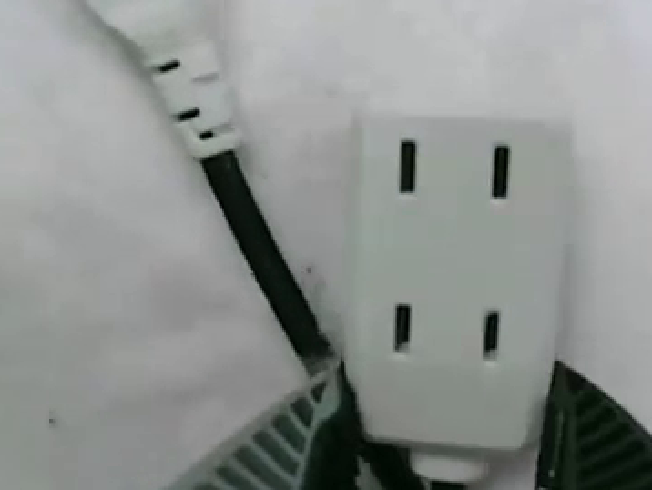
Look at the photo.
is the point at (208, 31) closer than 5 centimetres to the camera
no
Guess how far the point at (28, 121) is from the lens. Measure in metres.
Roughly 0.132 metres.
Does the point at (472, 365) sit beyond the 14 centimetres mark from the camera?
no
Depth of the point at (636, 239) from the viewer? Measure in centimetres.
Maybe 12.4 centimetres.
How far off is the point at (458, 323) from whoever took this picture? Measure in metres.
Its depth is about 0.111 metres.
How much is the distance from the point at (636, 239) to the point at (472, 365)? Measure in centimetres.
Around 3.5 centimetres, point to point.
